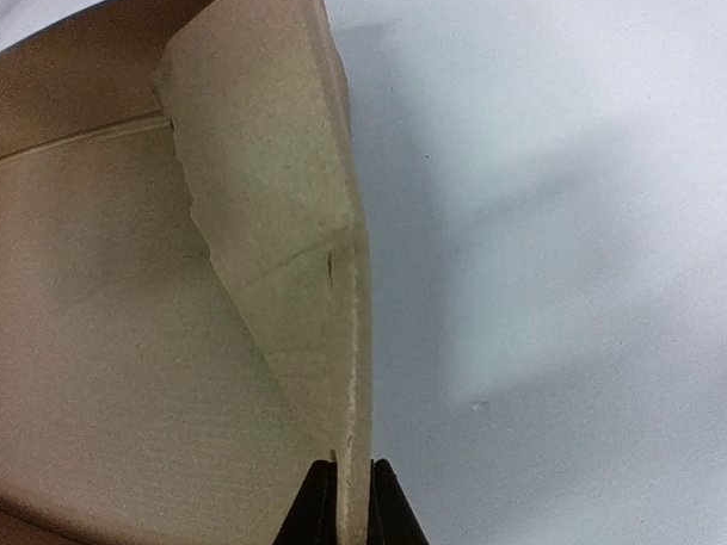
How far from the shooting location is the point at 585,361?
0.111 metres

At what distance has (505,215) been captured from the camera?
0.122 m

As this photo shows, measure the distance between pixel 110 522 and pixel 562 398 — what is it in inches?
6.77

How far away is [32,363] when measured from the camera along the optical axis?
136 millimetres

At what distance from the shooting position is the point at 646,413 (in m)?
0.104

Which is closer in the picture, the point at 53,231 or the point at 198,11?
the point at 198,11

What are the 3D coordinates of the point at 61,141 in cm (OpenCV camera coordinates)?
(-14.1, -6.1, 14.9)

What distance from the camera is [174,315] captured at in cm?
13.3

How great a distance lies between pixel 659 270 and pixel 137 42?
0.609ft

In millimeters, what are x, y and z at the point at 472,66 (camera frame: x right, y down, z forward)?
(40, -75, 133)

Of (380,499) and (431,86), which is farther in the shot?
(431,86)

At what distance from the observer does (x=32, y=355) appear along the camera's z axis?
13.6 cm

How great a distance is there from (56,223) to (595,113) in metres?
0.221

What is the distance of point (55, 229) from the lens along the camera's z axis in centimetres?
14.4

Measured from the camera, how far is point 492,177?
12.5cm

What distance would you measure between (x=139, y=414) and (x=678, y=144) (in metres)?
0.220

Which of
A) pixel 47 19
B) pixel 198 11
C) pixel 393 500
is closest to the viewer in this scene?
pixel 393 500

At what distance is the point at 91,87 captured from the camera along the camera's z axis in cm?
12.2

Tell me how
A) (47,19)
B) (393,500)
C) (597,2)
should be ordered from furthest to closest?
(47,19), (597,2), (393,500)

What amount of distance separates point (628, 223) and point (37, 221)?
0.238m

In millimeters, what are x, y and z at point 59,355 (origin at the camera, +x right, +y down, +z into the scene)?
(-126, 35, 135)

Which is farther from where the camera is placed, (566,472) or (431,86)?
(431,86)

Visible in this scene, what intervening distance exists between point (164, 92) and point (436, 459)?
15.6 cm
